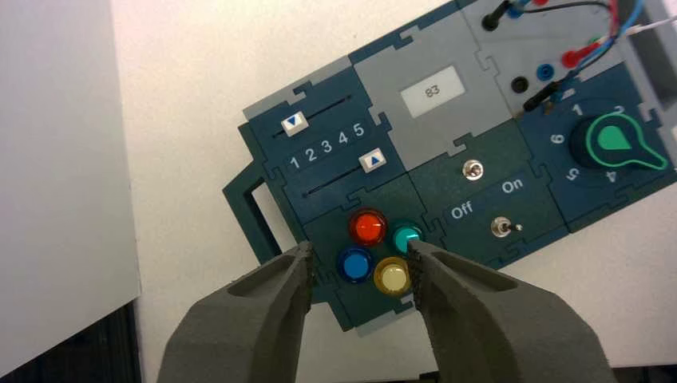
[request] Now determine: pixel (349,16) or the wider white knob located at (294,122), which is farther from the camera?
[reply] pixel (349,16)
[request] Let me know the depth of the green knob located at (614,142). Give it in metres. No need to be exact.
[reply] roughly 0.26 metres
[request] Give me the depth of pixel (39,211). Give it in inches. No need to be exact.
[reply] roughly 11 inches
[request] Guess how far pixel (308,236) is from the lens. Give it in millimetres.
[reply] roughly 293 millimetres
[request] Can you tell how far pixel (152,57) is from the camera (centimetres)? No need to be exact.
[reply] roughly 38 centimetres
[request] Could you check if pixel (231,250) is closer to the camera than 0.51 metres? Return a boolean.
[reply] true
